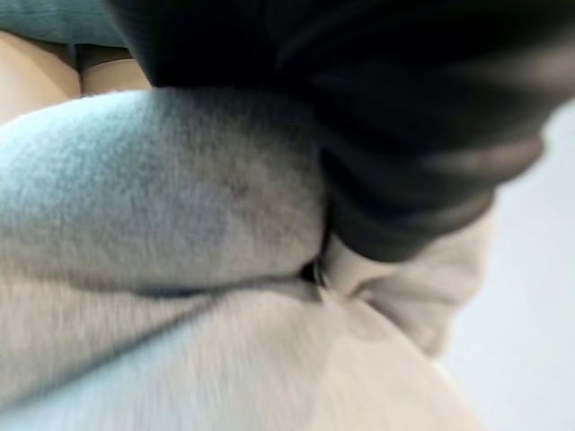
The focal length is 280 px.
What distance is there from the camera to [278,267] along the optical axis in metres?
0.076

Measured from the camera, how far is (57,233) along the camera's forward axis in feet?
0.242

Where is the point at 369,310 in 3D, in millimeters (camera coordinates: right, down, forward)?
(28, 29, 104)

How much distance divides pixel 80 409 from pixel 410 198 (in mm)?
99

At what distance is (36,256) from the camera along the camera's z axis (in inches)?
2.93

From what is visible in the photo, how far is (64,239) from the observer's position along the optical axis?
74mm

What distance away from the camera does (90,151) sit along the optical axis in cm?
7.5

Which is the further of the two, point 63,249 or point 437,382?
point 437,382

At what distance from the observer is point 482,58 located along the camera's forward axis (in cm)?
4.3

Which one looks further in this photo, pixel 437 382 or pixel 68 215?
pixel 437 382

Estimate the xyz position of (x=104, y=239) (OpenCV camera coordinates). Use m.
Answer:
(-0.050, 0.002, 0.074)

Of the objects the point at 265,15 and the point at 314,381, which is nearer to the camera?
the point at 265,15

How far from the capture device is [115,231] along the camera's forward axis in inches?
2.91

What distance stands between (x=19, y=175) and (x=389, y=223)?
97mm

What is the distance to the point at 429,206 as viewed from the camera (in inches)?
2.53

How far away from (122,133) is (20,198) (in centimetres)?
3.2

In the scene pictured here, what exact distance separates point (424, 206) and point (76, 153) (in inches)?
3.51
